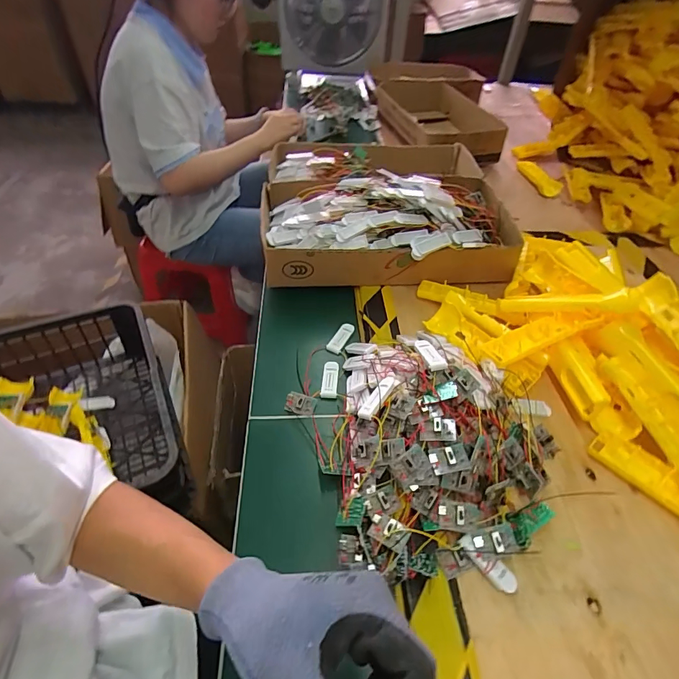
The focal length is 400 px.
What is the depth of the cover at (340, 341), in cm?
59.8
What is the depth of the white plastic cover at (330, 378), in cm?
54.1
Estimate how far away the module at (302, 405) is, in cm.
51.3
